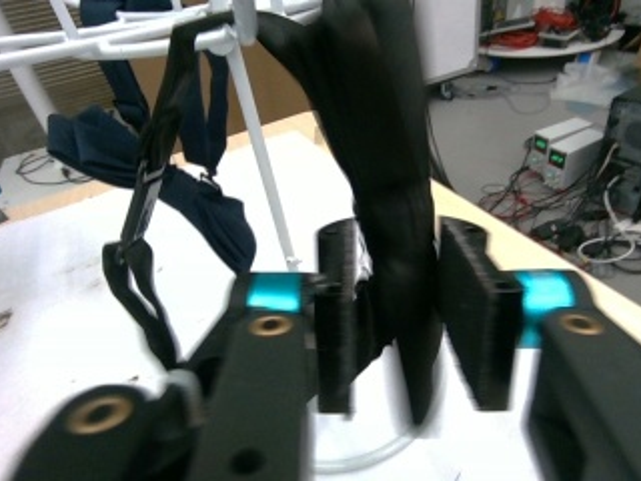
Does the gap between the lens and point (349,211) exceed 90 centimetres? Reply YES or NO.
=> NO
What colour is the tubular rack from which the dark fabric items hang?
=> It is white.
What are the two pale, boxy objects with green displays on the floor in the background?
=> They appear to be electronic units, possibly bench power supplies.
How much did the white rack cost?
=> The photo cannot show its price.
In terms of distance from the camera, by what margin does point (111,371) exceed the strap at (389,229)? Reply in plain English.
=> The camera's distance to point (111,371) is greater than its distance to the strap at (389,229) by 21.5 centimetres.
